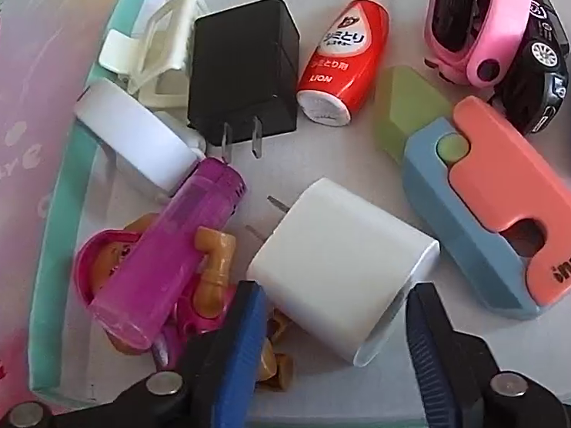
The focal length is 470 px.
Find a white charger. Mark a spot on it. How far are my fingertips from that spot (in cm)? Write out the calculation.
Where the fingertips would meet: at (335, 301), depth ~ 12.9 cm
White charger: at (342, 265), depth ~ 13.0 cm
Forward = object depth - fingertip depth = 13.0 - 12.9 = 0.1 cm
Right of the fingertips ~ 0.2 cm
Down from the fingertips ~ -1.0 cm
Distance = sqrt(forward**2 + right**2 + down**2) = sqrt(0.1**2 + 0.2**2 + (-1.0)**2) = 1.0 cm
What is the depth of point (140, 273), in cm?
12.4
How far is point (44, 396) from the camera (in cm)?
12.9
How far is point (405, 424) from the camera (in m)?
0.122
